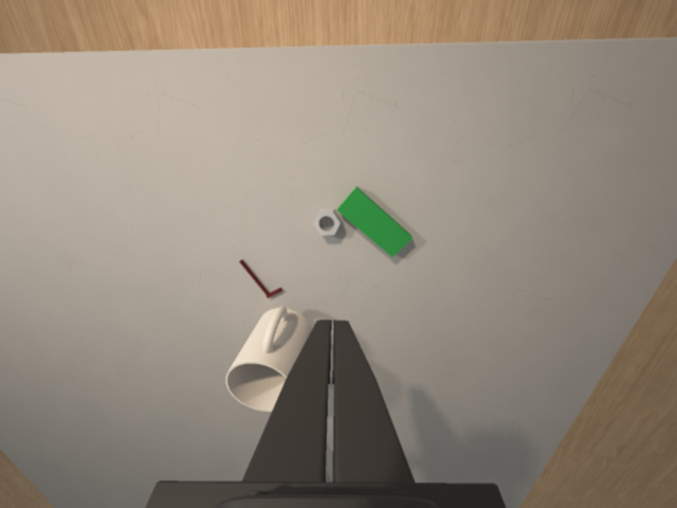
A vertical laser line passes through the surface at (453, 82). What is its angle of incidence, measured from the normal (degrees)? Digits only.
0

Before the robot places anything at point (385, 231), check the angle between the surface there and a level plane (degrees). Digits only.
0

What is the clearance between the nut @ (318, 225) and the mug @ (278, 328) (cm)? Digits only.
9.8

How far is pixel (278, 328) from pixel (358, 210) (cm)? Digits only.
16.8

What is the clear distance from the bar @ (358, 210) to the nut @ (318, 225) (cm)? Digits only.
0.4

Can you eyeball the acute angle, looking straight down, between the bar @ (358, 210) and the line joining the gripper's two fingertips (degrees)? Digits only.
38

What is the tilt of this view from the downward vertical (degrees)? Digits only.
25

